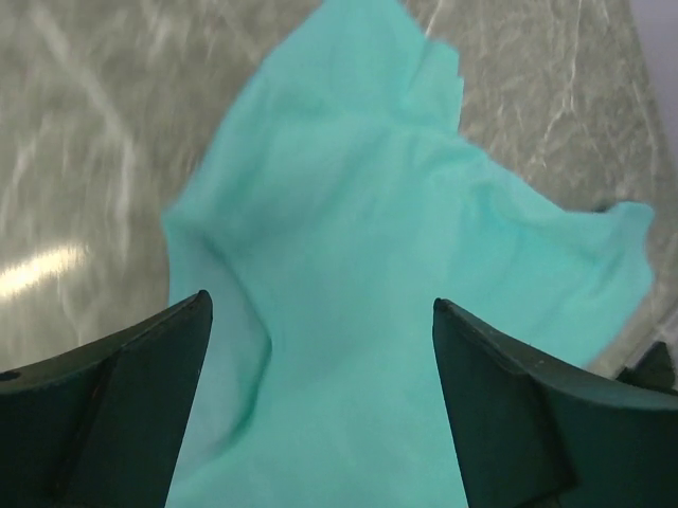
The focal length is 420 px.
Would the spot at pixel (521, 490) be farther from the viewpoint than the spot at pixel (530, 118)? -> no
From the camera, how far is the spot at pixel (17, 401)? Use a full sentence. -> In this image, the depth of the spot at pixel (17, 401) is roughly 2.4 in.
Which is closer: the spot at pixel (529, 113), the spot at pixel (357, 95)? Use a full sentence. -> The nearer to the camera, of the spot at pixel (529, 113) and the spot at pixel (357, 95), is the spot at pixel (357, 95).
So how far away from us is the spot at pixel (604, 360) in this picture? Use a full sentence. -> The estimated depth of the spot at pixel (604, 360) from the camera is 19.6 in.
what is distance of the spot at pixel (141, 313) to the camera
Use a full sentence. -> The spot at pixel (141, 313) appears at a camera distance of 10.4 in.
